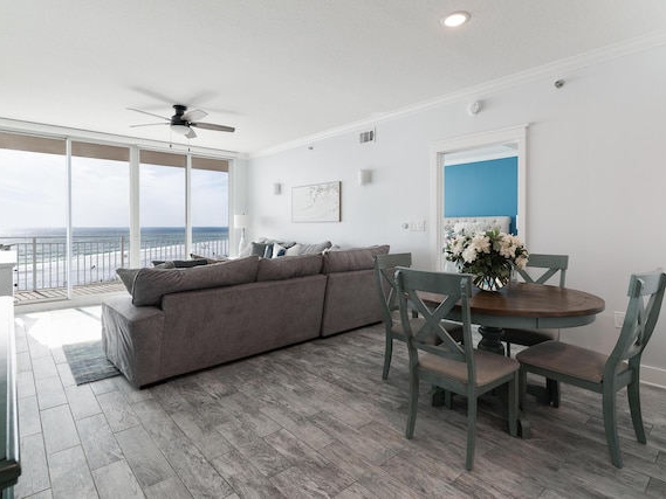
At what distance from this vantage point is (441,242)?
4.44 m

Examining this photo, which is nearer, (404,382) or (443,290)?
(443,290)

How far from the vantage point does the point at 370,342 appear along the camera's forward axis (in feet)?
12.4

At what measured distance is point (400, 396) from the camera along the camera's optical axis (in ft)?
8.59

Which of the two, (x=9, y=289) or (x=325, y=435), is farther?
(x=9, y=289)

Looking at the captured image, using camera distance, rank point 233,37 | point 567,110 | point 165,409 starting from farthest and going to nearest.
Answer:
point 567,110
point 233,37
point 165,409

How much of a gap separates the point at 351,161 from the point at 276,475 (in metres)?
4.39

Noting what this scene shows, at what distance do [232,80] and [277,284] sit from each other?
2104 millimetres

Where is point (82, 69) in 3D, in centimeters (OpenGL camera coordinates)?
(-233, 167, -337)

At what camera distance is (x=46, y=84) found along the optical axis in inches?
147

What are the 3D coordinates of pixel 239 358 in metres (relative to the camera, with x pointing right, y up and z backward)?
(-0.83, -0.96, -3.24)

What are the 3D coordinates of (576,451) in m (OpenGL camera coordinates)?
(1.30, -1.08, -2.01)

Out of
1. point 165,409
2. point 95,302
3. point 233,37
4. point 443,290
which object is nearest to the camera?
point 443,290

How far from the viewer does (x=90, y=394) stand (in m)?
2.61

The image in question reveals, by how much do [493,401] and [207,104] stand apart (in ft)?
14.0

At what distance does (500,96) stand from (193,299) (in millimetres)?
3531

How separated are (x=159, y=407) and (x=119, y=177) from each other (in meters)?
5.00

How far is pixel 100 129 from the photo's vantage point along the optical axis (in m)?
5.52

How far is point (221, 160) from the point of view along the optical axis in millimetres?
7399

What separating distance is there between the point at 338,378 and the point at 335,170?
11.7 feet

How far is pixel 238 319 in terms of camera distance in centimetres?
314

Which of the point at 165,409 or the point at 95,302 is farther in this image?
the point at 95,302

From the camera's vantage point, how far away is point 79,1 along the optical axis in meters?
2.38
